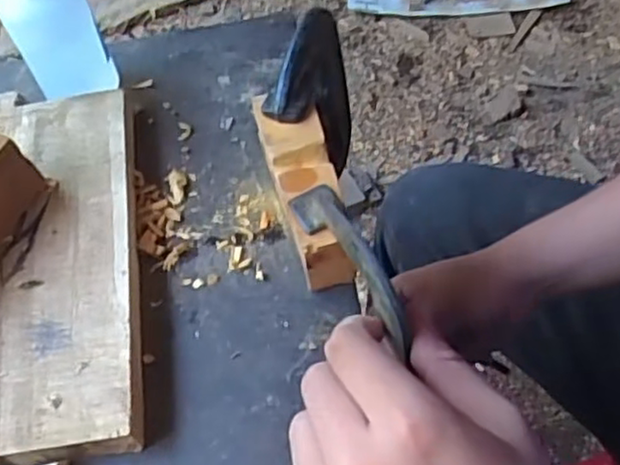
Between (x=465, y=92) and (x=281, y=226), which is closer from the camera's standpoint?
(x=281, y=226)

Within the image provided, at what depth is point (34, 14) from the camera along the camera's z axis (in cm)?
37.5

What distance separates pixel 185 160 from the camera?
1.312ft

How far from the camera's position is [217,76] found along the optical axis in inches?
17.32

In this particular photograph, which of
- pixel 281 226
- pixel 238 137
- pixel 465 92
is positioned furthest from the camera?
pixel 465 92

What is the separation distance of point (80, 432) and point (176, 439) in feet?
0.14

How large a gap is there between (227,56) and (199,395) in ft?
0.76

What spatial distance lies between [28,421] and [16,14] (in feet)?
0.72

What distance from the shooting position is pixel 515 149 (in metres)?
1.37

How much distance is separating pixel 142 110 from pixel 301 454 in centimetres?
24.7

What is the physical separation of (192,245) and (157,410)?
89 millimetres

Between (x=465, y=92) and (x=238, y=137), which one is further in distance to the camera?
(x=465, y=92)

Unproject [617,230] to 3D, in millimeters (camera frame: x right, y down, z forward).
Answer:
(216, -2, 480)

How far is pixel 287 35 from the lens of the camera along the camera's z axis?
1.497 feet

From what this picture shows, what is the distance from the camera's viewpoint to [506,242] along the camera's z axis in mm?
497

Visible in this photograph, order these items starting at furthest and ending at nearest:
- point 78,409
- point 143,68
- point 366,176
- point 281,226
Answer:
point 366,176 → point 143,68 → point 281,226 → point 78,409

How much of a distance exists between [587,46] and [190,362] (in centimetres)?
147.6

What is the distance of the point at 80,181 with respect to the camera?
371 mm

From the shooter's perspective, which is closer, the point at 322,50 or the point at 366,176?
the point at 322,50

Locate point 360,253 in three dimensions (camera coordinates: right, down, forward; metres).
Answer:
(0.021, 0.009, 0.285)

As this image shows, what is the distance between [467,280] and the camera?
49.2 centimetres

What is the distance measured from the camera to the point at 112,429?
29.4 cm

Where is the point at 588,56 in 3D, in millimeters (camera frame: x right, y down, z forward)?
(626, -395, 1513)
